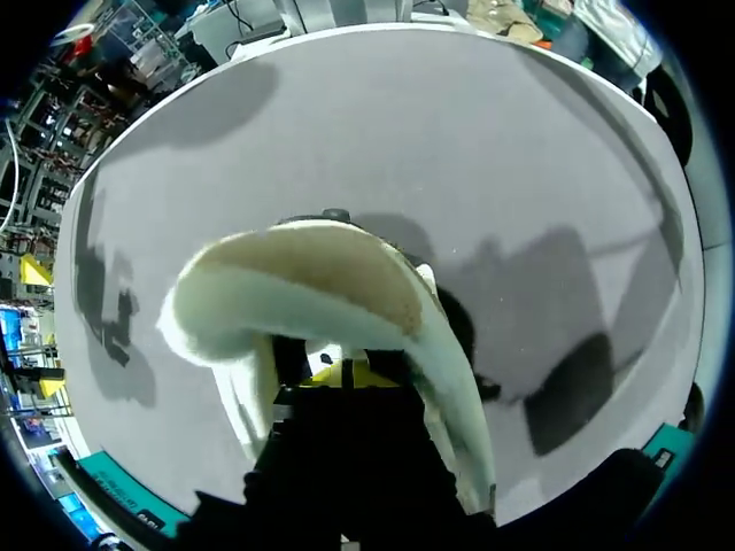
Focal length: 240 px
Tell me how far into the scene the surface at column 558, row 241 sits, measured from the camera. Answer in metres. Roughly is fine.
0.13 metres
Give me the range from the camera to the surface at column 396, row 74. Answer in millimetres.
160 millimetres
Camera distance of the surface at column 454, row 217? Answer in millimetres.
143 millimetres
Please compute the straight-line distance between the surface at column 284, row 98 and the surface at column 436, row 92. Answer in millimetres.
134 millimetres
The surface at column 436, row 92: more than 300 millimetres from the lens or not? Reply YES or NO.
NO
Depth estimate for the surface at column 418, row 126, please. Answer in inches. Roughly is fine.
6 inches
